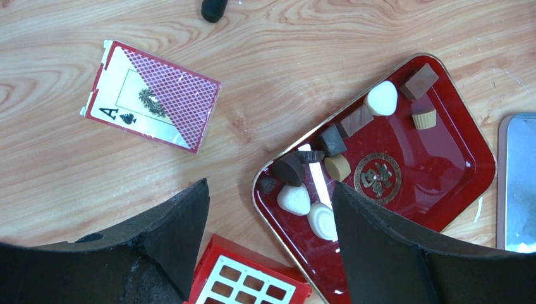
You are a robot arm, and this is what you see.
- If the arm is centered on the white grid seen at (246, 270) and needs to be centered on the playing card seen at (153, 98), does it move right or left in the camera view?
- Left
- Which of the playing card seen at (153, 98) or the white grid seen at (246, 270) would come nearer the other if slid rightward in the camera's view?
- The playing card
